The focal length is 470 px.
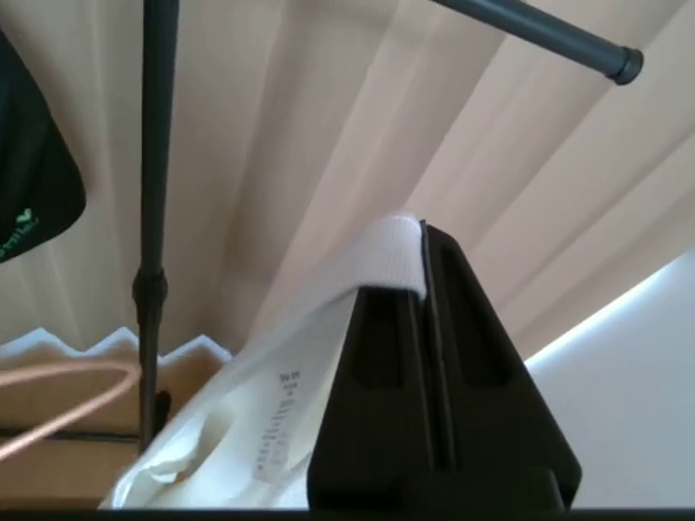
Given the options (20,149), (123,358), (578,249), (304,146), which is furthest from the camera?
(123,358)

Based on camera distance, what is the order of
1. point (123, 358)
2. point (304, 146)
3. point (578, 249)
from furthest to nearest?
point (123, 358) → point (578, 249) → point (304, 146)

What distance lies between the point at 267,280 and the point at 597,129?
72.3 cm

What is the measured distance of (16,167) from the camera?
56.6 cm

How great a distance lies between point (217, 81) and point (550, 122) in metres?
0.508

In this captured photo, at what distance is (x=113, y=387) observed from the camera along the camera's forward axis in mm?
1228

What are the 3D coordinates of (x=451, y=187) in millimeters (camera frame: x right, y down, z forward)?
(186, -131, 838)

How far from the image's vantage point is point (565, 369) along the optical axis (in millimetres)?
1232

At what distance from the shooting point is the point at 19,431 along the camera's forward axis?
1115 mm

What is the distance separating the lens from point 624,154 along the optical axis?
0.770 meters

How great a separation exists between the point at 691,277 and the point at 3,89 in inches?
46.76

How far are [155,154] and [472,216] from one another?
2.161ft

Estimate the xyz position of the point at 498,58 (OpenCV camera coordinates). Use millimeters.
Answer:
(210, -280, 639)

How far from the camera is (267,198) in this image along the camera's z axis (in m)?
0.879

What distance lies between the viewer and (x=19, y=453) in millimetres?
1089

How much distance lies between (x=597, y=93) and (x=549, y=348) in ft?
2.710

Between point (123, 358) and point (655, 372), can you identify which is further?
point (123, 358)

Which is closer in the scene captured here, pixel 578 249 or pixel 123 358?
pixel 578 249

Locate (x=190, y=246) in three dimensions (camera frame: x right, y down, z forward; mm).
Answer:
(-319, -28, 981)

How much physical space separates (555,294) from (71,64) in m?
1.062

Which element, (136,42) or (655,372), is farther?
(655,372)

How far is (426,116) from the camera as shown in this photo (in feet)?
2.357

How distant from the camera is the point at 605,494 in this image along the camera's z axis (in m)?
1.049
